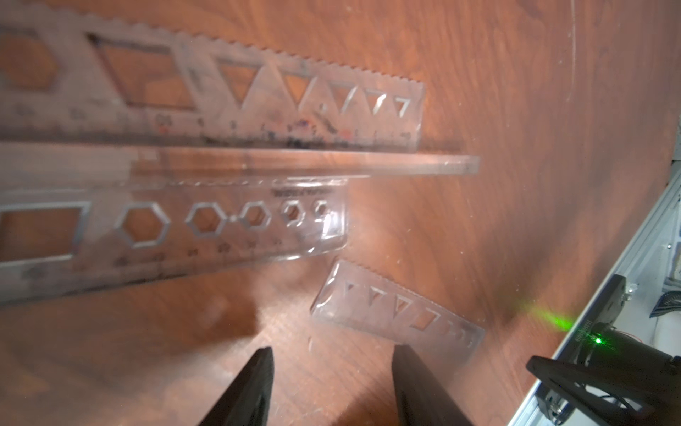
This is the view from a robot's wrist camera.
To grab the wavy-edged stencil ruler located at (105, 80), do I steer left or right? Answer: left
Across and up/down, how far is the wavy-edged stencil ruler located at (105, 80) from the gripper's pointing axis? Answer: 6.7 centimeters to the left; 9.0 centimeters up
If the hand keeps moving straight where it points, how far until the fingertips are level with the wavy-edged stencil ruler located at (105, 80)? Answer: roughly 1.6 centimeters
